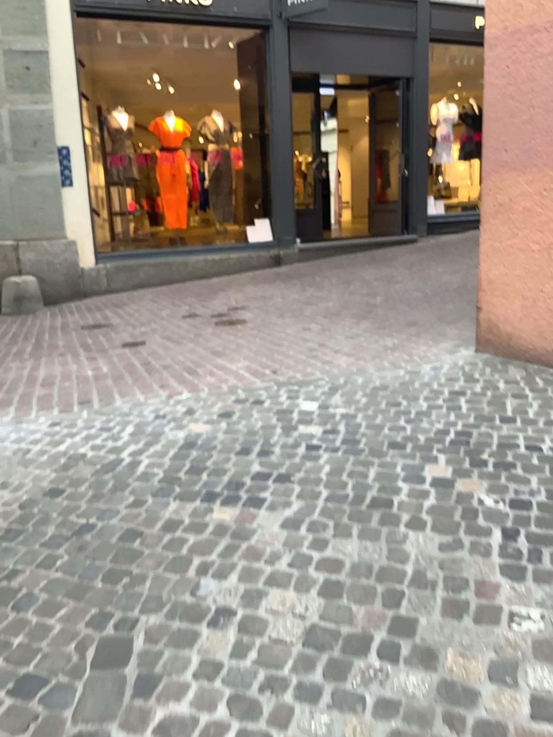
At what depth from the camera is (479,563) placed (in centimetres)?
235

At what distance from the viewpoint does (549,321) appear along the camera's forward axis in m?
4.01

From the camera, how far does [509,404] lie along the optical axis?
11.7 feet

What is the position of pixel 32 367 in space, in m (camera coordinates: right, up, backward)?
(-1.63, 0.00, -4.80)

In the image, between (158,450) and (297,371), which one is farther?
(297,371)

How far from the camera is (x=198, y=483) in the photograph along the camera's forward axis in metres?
3.01

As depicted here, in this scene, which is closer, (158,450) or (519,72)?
(158,450)

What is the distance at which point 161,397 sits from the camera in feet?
13.1

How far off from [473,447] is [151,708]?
1.81 metres

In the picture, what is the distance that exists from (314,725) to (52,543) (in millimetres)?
1284

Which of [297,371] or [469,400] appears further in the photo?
[297,371]

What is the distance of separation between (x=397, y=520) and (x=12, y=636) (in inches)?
52.9

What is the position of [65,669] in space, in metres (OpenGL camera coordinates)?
(-0.60, -0.86, -2.06)

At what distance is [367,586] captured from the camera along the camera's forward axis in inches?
90.2

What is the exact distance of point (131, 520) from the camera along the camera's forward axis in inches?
109

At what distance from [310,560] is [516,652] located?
0.73 m

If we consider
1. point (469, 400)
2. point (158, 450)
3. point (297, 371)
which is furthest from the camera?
point (297, 371)

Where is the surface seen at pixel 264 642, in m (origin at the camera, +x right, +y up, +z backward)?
(-0.04, -0.80, -2.10)

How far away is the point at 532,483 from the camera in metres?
2.80

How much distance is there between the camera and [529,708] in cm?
179

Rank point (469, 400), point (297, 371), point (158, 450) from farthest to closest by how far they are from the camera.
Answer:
point (297, 371) > point (469, 400) > point (158, 450)

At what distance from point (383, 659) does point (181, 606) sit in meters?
0.67

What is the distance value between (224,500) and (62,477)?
783 mm
